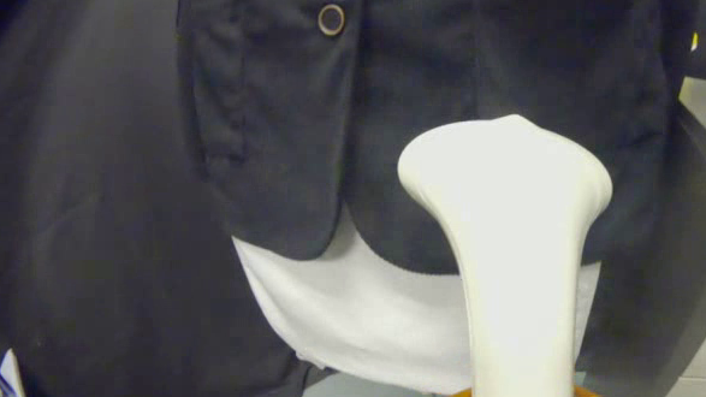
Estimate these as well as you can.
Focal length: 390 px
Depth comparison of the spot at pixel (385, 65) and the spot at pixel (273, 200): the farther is the spot at pixel (273, 200).
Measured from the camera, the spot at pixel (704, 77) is 46 centimeters away.
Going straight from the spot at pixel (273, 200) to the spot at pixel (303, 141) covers 5 centimeters.
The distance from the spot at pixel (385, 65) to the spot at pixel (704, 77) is 63 centimeters.
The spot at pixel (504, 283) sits 11 centimeters from the camera.
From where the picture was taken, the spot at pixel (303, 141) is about 25 centimeters away.
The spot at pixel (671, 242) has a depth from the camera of 18 centimeters.
